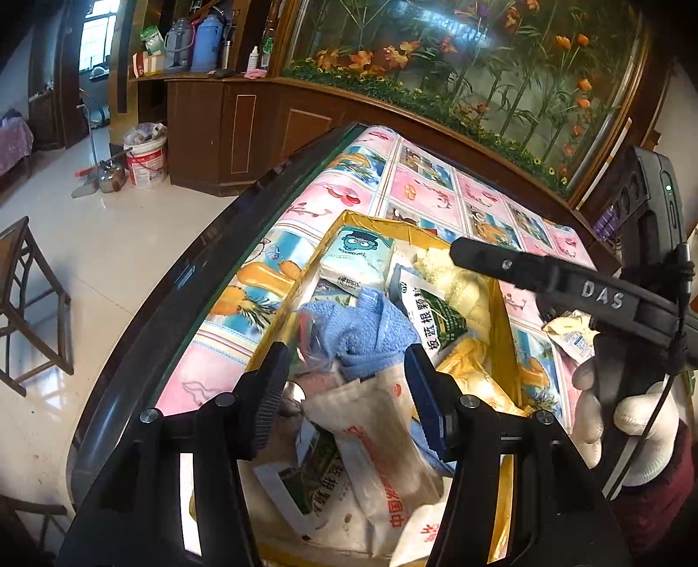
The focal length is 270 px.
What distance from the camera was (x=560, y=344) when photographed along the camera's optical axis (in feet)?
0.902

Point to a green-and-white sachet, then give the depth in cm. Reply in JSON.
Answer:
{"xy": [436, 327], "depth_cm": 18.6}

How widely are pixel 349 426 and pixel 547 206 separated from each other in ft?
5.262

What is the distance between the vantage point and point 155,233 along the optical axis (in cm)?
112.1

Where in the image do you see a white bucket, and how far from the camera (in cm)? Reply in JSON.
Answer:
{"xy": [146, 157], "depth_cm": 116.0}

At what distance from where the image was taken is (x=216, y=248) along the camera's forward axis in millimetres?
237

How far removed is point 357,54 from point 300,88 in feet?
1.072

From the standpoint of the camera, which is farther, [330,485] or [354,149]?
[354,149]

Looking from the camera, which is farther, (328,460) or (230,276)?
(230,276)

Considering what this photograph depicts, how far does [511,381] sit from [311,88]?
4.474 ft

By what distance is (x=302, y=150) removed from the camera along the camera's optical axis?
429mm

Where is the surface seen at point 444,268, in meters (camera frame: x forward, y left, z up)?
(0.235, -0.090, 0.015)

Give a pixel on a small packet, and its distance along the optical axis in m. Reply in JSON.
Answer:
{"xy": [572, 336], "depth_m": 0.273}

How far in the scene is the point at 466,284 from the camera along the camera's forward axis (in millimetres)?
211

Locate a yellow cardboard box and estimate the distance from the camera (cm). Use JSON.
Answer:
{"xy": [349, 218], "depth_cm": 27.6}

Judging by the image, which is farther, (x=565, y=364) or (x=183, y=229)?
(x=183, y=229)

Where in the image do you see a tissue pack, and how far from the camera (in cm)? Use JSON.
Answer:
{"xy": [358, 257], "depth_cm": 21.5}

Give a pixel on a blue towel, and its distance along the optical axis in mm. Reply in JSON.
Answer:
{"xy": [371, 332], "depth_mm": 167}

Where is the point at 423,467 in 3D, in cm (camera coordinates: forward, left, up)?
(12.5, -4.5, -10.5)

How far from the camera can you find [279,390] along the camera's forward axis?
0.098 metres

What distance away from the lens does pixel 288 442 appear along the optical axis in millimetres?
130

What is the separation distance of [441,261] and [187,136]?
1567 mm

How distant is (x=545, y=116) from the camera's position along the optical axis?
35.53 inches
